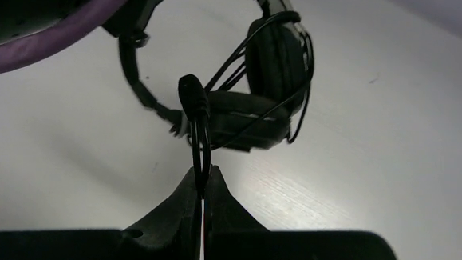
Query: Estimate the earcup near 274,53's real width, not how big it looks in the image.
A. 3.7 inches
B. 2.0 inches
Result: B
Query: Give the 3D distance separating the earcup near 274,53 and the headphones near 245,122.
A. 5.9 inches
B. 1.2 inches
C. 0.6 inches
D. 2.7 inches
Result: D
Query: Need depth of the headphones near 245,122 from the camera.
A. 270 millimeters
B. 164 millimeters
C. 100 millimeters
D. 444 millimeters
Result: A
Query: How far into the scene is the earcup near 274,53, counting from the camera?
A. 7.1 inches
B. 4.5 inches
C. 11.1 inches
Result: C
